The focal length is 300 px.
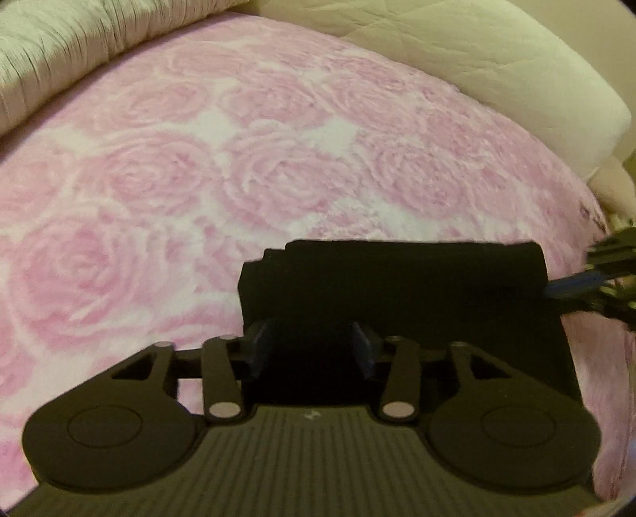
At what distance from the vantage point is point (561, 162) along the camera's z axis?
0.474 meters

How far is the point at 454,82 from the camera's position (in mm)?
482

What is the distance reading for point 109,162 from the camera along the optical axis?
0.233 meters

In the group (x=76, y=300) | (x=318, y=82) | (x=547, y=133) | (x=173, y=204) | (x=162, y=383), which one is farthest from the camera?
(x=547, y=133)

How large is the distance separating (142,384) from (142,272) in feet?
0.522

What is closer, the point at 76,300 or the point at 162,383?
the point at 162,383

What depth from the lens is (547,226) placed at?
0.339m

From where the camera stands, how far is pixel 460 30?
39.9 cm

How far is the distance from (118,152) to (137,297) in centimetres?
16.4

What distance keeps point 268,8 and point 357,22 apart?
7.68 inches

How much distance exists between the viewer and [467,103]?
0.464 metres

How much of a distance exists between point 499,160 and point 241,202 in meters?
0.391

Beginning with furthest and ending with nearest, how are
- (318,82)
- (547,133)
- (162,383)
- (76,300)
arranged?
1. (547,133)
2. (318,82)
3. (76,300)
4. (162,383)

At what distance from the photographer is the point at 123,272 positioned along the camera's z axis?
190 millimetres

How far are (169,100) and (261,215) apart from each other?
0.211 meters

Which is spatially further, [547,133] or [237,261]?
[547,133]

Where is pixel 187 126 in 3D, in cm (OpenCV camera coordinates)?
(-14.0, -14.1, 27.6)

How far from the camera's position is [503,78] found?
1.420ft

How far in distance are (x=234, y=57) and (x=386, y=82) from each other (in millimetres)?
247

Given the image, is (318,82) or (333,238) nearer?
(333,238)

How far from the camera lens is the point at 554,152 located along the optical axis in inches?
19.58

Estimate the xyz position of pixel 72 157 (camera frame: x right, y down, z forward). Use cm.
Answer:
(-26.4, -10.7, 22.4)

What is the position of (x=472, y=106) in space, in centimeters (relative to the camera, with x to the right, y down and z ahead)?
(29.8, -28.9, 46.0)
